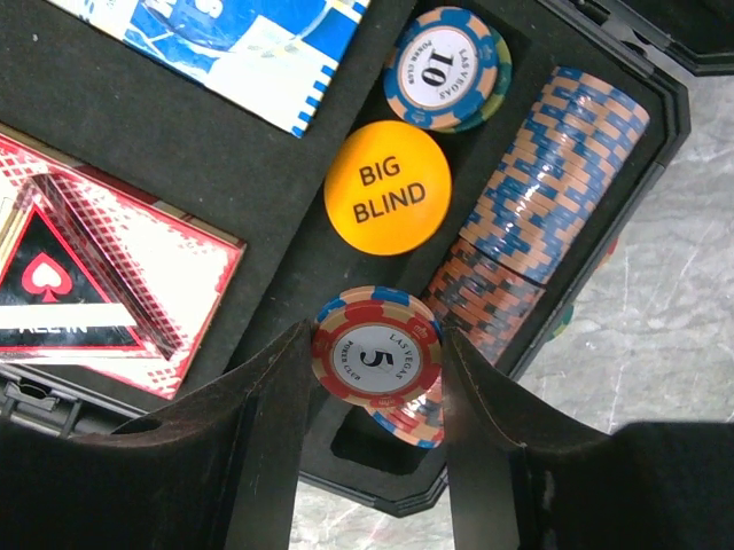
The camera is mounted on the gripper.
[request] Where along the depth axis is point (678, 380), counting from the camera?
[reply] It's about 26.9 centimetres away.
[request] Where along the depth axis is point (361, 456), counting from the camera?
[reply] It's about 21.5 centimetres away.
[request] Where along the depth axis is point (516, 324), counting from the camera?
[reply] It's about 18.1 centimetres away.
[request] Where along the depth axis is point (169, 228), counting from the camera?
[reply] It's about 16.7 centimetres away.
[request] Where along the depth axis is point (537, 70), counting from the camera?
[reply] It's about 16.6 centimetres away.
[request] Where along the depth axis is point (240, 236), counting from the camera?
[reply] It's about 17.7 centimetres away.
